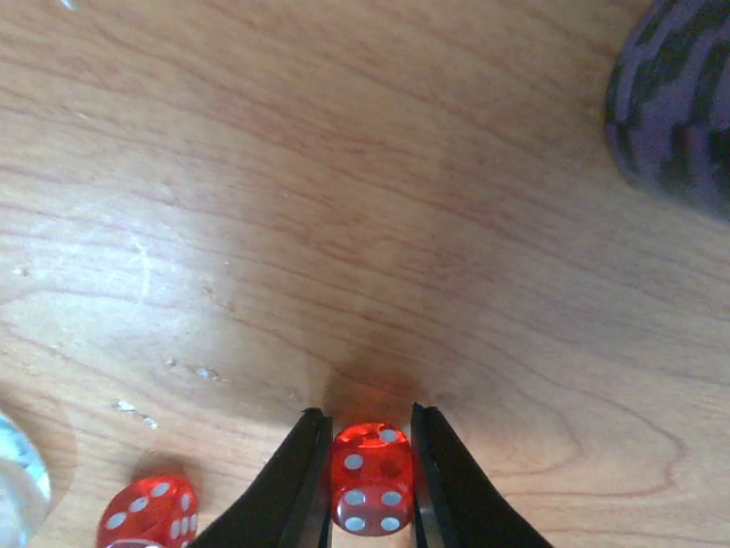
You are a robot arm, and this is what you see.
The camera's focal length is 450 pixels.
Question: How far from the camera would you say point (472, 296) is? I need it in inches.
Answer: Its depth is about 3.6 in.

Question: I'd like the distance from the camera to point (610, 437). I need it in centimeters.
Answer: About 10.7 cm from the camera.

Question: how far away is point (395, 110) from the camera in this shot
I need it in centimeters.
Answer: Its depth is about 7.6 cm.

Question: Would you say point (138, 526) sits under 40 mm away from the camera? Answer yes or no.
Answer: no

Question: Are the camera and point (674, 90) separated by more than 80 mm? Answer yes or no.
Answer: no

